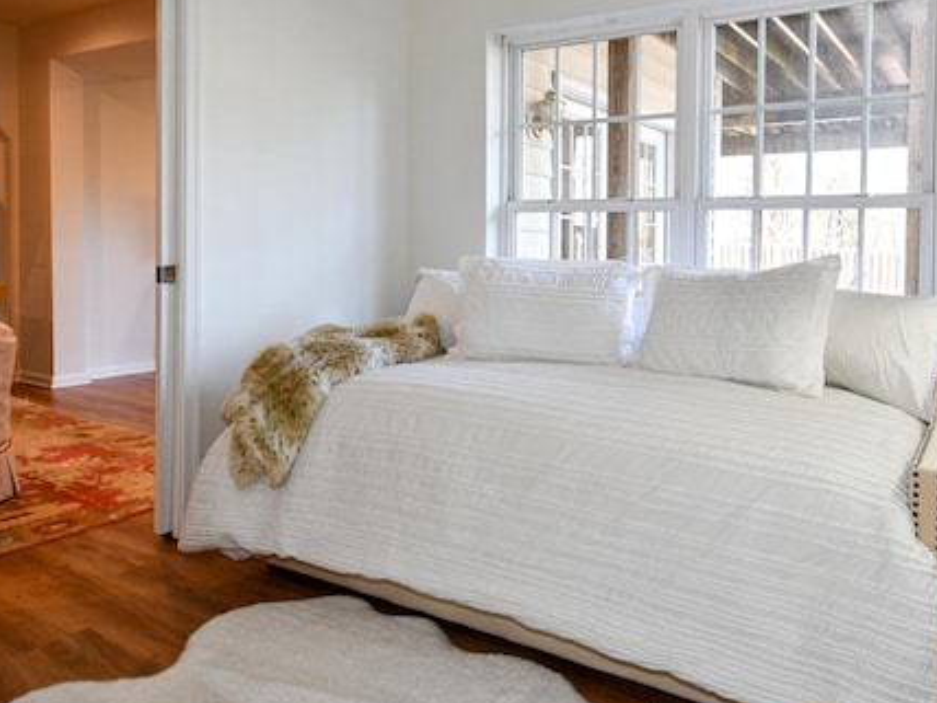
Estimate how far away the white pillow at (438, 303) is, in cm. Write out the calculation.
Edges: (453, 270), (444, 349)
Real size: about 31.6 cm
Apparent size = sqrt((453 - 444)^2 + (349 - 270)^2) = 80 px
Focal length: about 770 px
Distance from the camera = focal length * real size / apparent size = 770 * 31.6 / 80 = 304.1 cm
